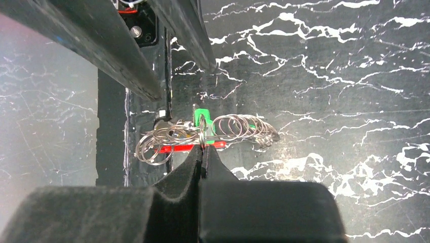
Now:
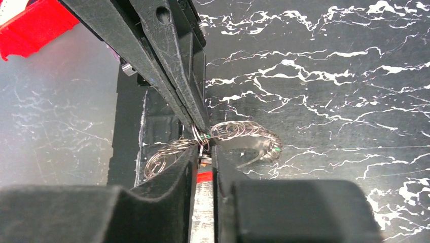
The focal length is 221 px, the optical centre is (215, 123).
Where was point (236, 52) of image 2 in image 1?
[227, 5]
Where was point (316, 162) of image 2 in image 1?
[312, 129]
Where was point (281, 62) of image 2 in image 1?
[279, 16]
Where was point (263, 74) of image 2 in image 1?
[258, 31]
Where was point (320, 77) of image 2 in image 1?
[322, 33]
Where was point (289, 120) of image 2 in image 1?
[285, 83]
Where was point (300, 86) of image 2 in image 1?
[299, 45]
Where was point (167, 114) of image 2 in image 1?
[153, 80]
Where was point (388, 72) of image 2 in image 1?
[401, 25]
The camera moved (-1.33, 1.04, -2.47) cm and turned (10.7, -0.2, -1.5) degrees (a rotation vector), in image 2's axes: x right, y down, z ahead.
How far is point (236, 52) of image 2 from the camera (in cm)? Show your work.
Match in image 1: (227, 5)
Lens distortion: small
Corrected for the turn = (227, 5) rotated by (-10.7, 0.2, 1.5) degrees = (229, 54)
Disparity in x = 229 − 236 = -7 px, too small to triangulate
Depth ≈ 40.3 cm
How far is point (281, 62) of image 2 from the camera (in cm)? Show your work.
Match in image 1: (279, 16)
Lens distortion: small
Corrected for the turn = (279, 16) rotated by (-10.7, 0.2, 1.5) degrees = (278, 65)
Disparity in x = 278 − 281 = -3 px, too small to triangulate
Depth ≈ 38.2 cm
